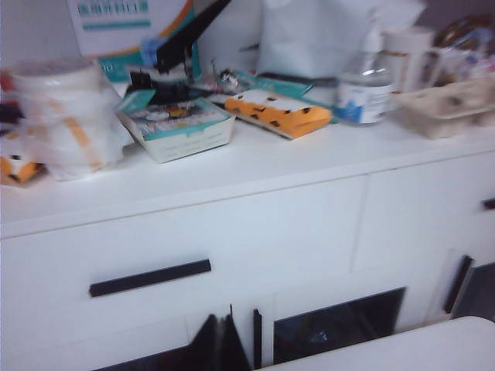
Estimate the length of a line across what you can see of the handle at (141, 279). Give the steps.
Actual size ≈ 14.9 cm
Edge pixels: (89, 291), (209, 265)
Size in pixels = √((209 - 89)² + (291 - 265)²) = 123 px
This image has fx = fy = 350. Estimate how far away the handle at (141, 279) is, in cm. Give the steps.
Distance = focal length × actual size / size in pixels = 350 × 14.9 / 123 = 42.4 cm
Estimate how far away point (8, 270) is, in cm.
39.9
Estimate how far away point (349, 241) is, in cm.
53.9
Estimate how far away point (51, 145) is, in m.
0.403
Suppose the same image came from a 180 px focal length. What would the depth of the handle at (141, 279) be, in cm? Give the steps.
Distance = focal length × actual size / size in pixels = 180 × 14.9 / 123 = 21.8 cm
